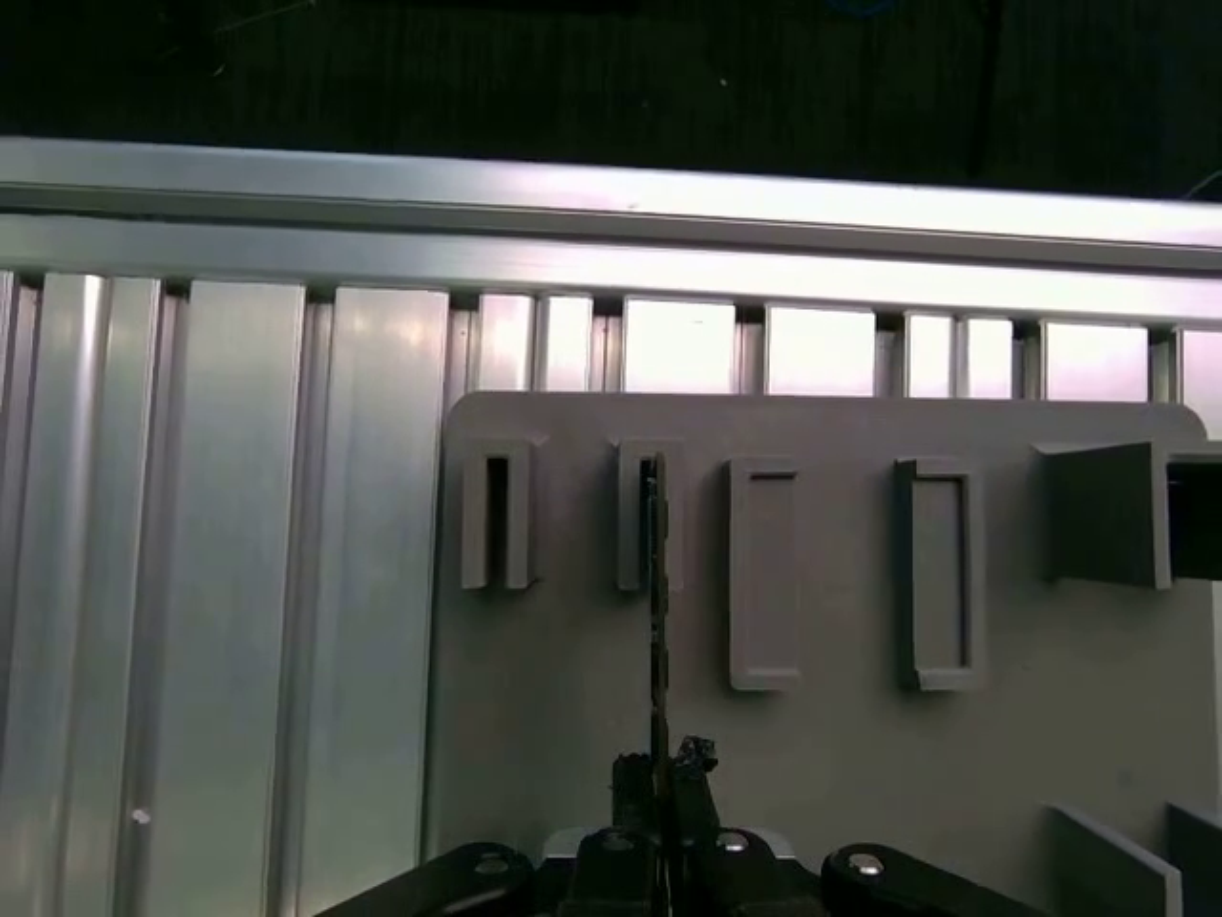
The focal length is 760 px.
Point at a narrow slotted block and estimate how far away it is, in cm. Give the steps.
Location: (760, 482)
Endpoints: (764, 459), (764, 690)
Apparent size = 690 - 459 = 231 px
True size ≈ 5.7 cm
Depth = focal length × true size / apparent size = 760 × 5.7 / 231 = 18.8 cm
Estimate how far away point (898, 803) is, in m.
0.198
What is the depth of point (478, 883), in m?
0.101
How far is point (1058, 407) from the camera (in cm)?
20.6
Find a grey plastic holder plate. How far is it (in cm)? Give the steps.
Location: (837, 749)
Endpoints: (820, 859), (830, 399)
Apparent size = √((830 - 820)² + (859 - 399)²) = 460 px
True size ≈ 12.2 cm
Depth = focal length × true size / apparent size = 760 × 12.2 / 460 = 20.2 cm
